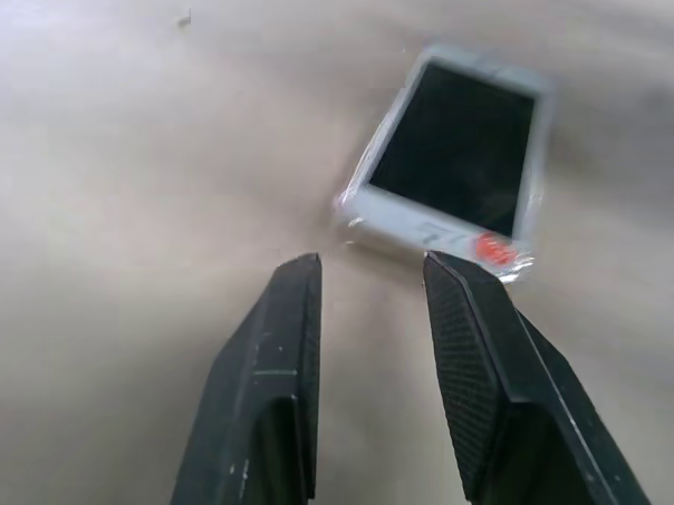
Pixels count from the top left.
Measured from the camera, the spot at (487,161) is 0.154m away.
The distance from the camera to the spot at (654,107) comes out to 0.205m.
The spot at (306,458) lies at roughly 0.062m from the camera.
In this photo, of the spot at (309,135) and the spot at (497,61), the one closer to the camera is the spot at (309,135).
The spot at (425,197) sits 0.138m from the camera.
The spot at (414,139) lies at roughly 0.154m from the camera.
